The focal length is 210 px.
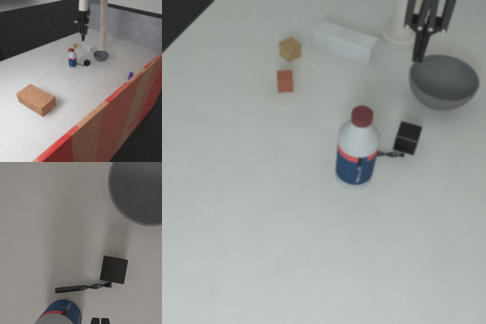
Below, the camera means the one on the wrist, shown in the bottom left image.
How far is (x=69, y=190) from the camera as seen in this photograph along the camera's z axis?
1.207 ft

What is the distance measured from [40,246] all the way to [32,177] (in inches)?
4.62

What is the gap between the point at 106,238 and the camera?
0.361 m

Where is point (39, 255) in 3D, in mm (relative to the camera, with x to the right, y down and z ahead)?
(-69, 21, 370)

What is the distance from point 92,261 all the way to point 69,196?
0.117 metres

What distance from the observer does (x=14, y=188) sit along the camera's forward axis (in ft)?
1.233

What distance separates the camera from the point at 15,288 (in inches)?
14.66

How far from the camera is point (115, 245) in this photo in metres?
0.360

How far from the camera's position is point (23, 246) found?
37.3 cm

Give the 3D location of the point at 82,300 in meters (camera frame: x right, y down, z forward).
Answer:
(0.002, 0.098, 0.363)

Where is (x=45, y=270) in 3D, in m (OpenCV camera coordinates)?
(-0.059, 0.047, 0.369)

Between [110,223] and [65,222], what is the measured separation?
76 mm

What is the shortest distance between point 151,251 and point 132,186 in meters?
0.114

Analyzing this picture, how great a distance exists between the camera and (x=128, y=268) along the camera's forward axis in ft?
1.172

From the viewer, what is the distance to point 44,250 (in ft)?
1.213

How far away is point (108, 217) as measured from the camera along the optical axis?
362mm
